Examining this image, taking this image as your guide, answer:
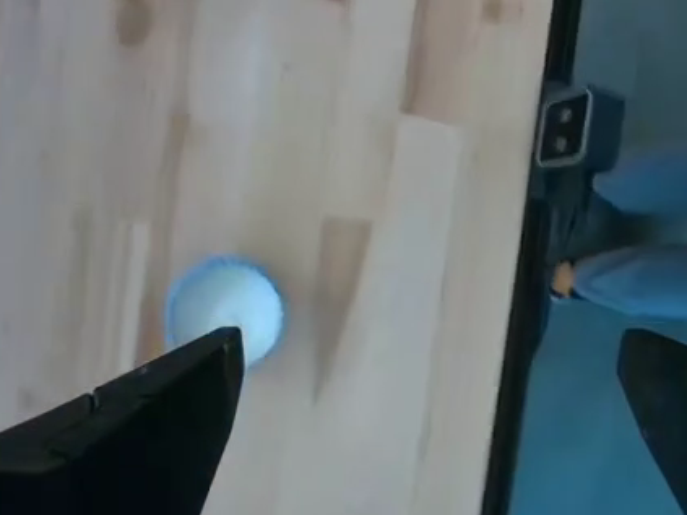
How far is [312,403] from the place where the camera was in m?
0.336

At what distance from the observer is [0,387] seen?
0.299m

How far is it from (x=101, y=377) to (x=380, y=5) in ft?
0.916

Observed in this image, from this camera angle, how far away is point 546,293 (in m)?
0.363

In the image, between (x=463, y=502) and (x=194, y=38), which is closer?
(x=194, y=38)

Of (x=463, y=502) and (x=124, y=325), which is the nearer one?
(x=124, y=325)

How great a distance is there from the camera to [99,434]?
0.065 meters

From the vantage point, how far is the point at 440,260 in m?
0.347

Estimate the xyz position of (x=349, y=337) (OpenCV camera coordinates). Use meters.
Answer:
(0.005, 0.051, 0.338)

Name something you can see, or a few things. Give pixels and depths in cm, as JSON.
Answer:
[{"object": "blue-and-white round bowl", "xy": [224, 309], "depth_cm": 29.1}]

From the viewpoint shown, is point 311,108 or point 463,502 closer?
point 311,108

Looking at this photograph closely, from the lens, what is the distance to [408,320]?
345mm

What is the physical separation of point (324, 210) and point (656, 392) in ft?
0.840

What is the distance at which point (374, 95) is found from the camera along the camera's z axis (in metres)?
0.332

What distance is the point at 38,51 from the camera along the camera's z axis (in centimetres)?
29.3

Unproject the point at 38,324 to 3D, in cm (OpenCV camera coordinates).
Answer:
(-16.8, 3.7, 30.1)

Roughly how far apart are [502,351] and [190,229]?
0.221 meters

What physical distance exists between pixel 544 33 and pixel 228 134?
0.740ft
